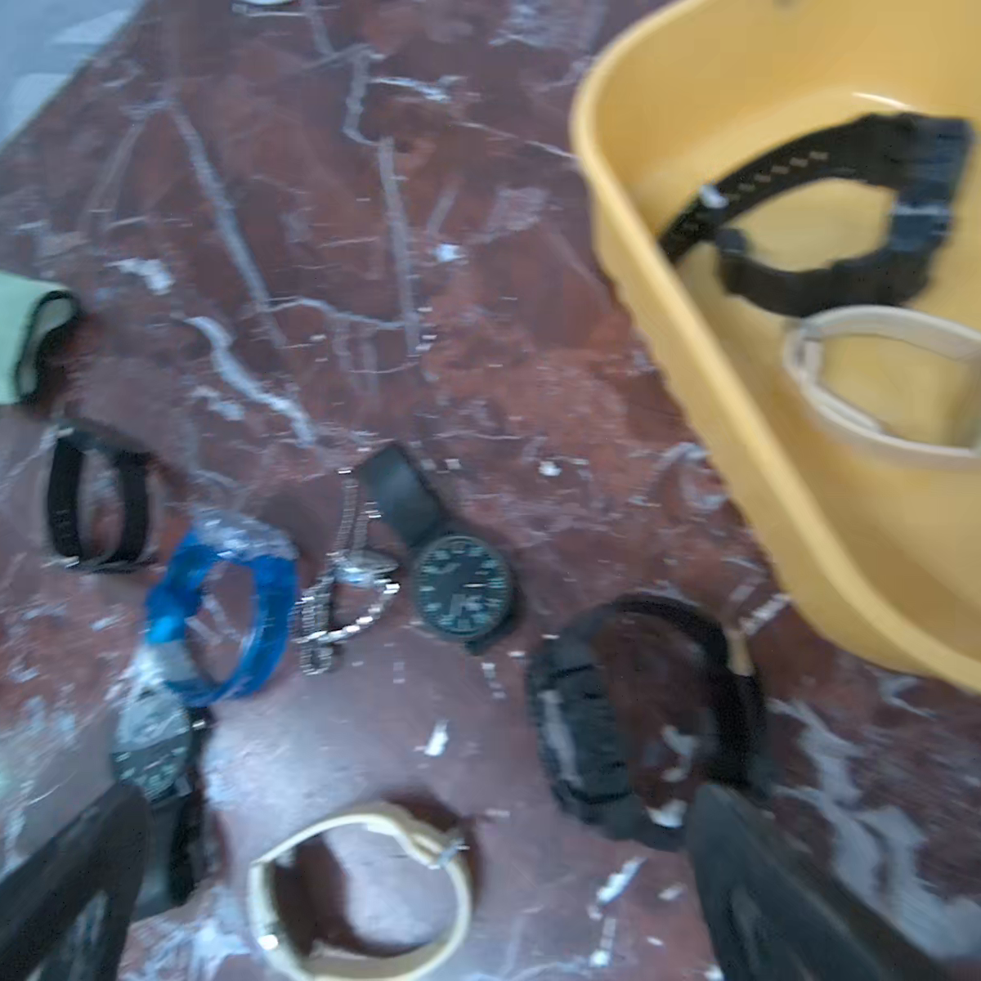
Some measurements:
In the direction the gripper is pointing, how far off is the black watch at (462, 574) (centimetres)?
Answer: 12.4 cm
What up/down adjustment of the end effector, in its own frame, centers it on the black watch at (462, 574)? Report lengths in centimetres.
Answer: down: 3.9 cm
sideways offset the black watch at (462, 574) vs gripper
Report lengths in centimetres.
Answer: right: 1.8 cm
